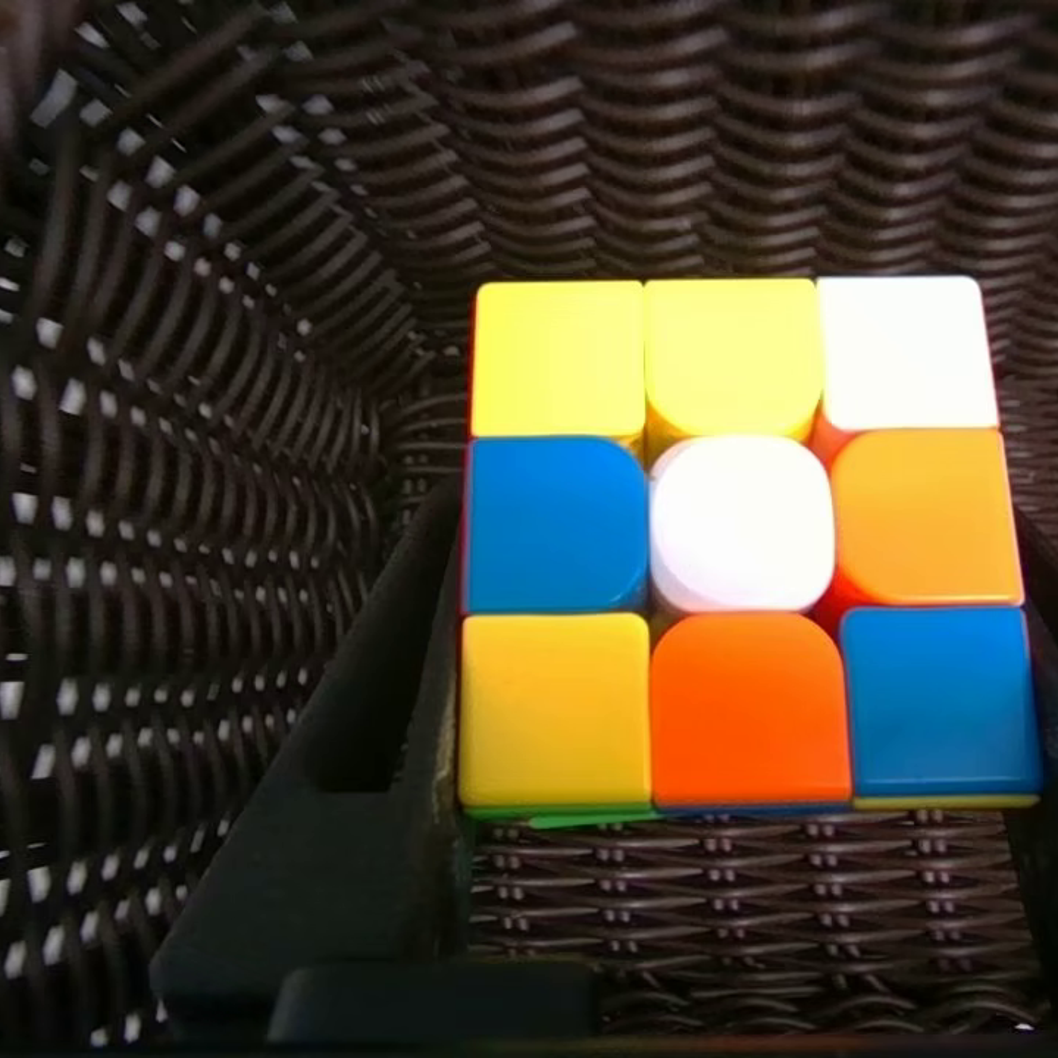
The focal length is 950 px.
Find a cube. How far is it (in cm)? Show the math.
Pixel: (741, 544)
Opposite edges: (650, 523), (833, 523)
Size in the image = 833 − 650 = 183 px
Actual size ≈ 1.9 cm
Depth = focal length × actual size / size in the image = 950 × 1.9 / 183 = 9.9 cm
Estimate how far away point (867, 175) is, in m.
0.15
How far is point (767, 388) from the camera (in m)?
0.10
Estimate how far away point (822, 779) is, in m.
0.09
